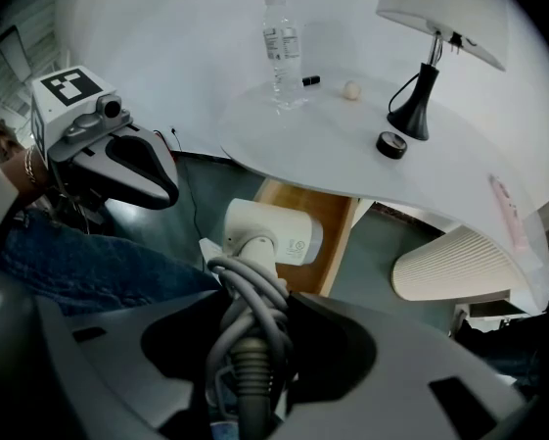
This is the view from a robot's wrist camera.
the drawer located at (326, 218) ↔ the hair dryer located at (271, 232) distance: 31.1 centimetres.
the hair dryer located at (271, 232) depth estimate: 14.4 centimetres.
the drawer located at (326, 218) z distance from camera: 41.5 centimetres.
lens-to-pixel (374, 129) distance: 22.8 centimetres.
pixel (173, 121) to pixel (203, 99) dist: 55.8 centimetres.
pixel (290, 277) ↔ pixel (374, 129) distance: 37.0 centimetres.
camera-to-pixel (253, 258) distance: 11.4 centimetres.
camera range to pixel (224, 195): 127.7 centimetres.
